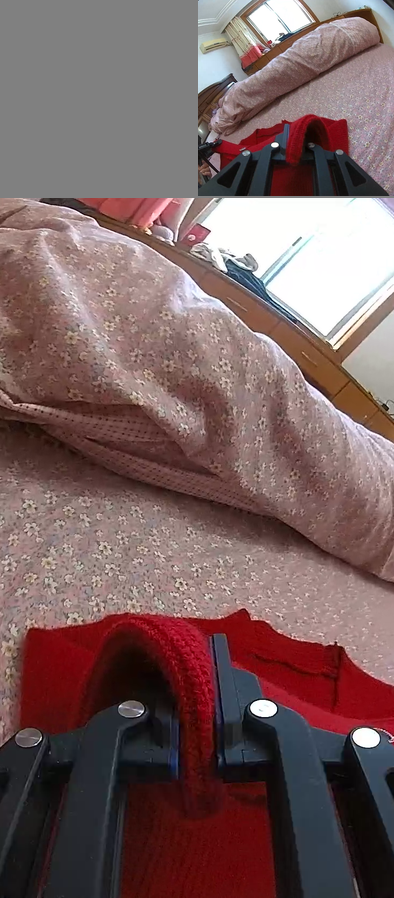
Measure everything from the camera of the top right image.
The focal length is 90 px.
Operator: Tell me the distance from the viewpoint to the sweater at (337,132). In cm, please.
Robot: 15.0 cm
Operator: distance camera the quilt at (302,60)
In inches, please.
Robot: 13.7 in
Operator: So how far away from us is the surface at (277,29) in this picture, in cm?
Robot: 194.5 cm
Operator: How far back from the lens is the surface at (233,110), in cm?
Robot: 44.3 cm
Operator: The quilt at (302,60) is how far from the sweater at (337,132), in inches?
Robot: 11.7 in
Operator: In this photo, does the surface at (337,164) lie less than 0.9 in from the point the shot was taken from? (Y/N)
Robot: N
